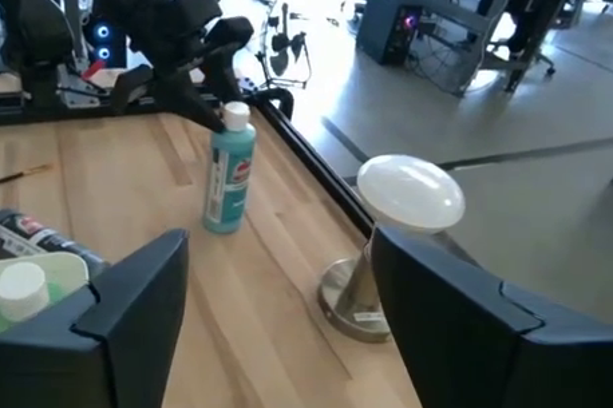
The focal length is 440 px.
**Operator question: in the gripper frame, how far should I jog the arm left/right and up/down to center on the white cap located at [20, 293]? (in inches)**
You'd move 5.4 in left and 3.6 in down.

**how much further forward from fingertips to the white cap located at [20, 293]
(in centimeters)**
10.7 cm.

